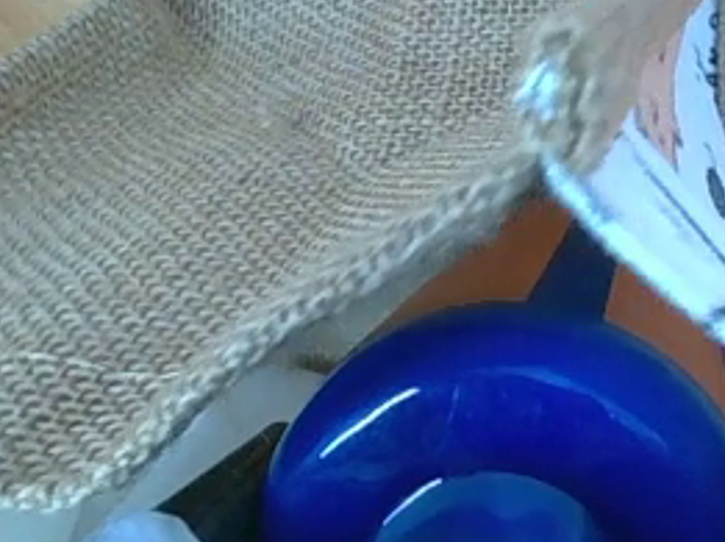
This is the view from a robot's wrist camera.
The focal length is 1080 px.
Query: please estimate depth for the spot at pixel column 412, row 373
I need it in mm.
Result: It's 106 millimeters away.
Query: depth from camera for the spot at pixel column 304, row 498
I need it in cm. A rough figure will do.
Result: Depth: 11 centimeters.
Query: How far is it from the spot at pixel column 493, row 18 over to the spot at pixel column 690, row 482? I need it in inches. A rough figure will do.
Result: Roughly 5 inches in a straight line.
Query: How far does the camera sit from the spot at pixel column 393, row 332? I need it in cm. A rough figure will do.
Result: Depth: 11 centimeters.
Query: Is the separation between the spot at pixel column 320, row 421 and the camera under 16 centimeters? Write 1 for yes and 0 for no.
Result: 1
